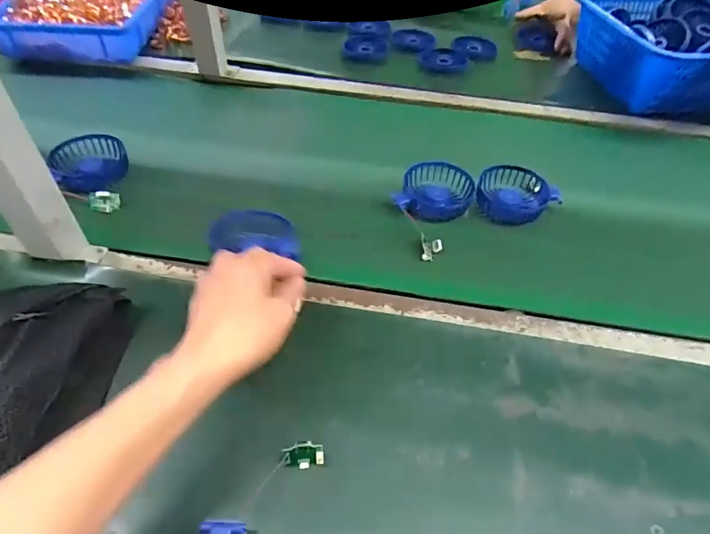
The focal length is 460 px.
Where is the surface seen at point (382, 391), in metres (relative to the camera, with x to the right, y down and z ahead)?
(0.023, 0.107, 0.395)

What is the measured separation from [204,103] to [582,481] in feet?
2.256

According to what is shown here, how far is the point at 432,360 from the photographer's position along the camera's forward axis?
421 mm

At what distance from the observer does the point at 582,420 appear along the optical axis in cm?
39.2

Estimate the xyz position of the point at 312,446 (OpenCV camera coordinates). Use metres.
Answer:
(-0.033, 0.141, 0.362)

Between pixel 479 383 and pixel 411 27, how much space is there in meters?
0.733

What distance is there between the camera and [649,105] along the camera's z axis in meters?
0.700

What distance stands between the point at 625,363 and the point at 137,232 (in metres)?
0.653

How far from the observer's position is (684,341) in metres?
0.462

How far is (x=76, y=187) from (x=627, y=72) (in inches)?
32.16

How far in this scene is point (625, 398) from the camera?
40.8 centimetres

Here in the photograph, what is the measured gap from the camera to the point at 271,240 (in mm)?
480

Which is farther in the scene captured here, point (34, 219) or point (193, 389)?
point (34, 219)

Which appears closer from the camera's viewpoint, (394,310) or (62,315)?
(62,315)

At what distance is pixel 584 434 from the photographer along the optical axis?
38.4cm

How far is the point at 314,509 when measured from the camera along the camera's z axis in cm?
34.9

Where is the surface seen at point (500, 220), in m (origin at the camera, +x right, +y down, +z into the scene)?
(0.179, -0.057, 0.565)

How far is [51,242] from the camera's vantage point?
1.452 feet

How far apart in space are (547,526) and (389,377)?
6.33 inches

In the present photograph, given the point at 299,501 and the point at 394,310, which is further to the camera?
the point at 394,310

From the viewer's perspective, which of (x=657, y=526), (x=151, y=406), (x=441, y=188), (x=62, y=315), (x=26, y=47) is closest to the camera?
(x=151, y=406)

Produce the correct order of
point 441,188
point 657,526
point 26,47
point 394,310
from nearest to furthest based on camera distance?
point 657,526, point 394,310, point 441,188, point 26,47

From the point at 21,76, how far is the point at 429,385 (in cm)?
84.7
